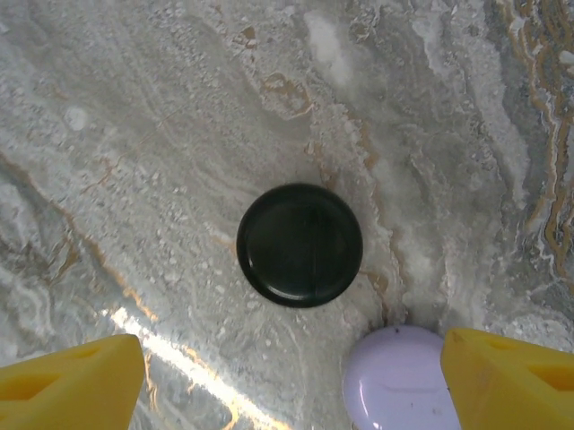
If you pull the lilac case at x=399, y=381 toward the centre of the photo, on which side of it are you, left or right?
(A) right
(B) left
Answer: B
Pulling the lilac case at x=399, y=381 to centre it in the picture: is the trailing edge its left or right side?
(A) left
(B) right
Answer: B
